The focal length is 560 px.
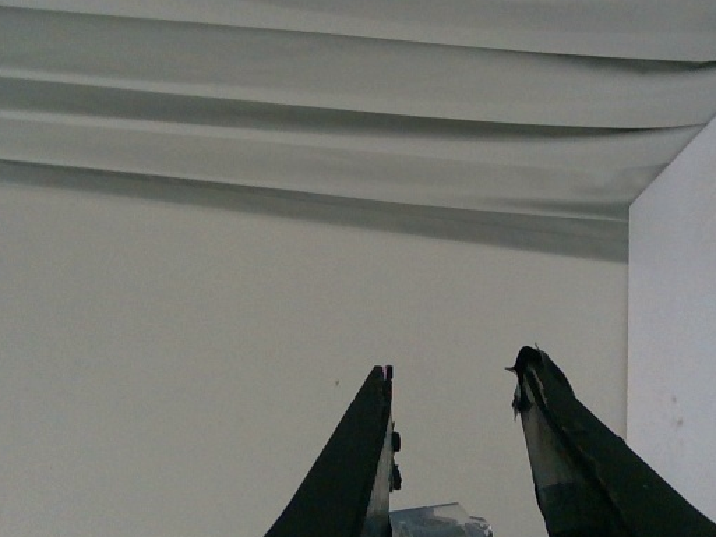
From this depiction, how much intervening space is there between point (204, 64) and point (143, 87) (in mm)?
94

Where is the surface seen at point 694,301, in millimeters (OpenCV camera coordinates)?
(377, 38, 602)

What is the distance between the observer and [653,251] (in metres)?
0.715

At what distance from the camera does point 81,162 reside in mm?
822

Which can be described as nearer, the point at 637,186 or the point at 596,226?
the point at 637,186

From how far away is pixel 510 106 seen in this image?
22.51 inches

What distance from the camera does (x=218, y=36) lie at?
19.89 inches

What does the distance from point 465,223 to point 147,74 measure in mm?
482

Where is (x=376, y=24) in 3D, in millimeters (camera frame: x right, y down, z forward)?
(16, -210, 469)

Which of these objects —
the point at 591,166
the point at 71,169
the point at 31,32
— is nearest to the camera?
the point at 31,32

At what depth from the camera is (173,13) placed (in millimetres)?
483

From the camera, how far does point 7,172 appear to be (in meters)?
0.918

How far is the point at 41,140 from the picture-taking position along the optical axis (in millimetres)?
761

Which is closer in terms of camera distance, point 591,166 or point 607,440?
point 607,440

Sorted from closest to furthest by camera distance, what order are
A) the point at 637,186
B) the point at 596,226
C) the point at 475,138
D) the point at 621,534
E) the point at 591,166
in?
1. the point at 621,534
2. the point at 475,138
3. the point at 591,166
4. the point at 637,186
5. the point at 596,226

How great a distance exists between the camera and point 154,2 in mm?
474

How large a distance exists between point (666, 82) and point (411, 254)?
415 millimetres

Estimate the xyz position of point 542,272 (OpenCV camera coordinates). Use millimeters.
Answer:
(274, 6, 814)

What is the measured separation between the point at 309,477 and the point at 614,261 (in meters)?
0.834

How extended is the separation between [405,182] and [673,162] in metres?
0.348

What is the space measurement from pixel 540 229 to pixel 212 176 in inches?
19.49

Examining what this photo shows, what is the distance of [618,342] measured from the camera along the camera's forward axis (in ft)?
2.566
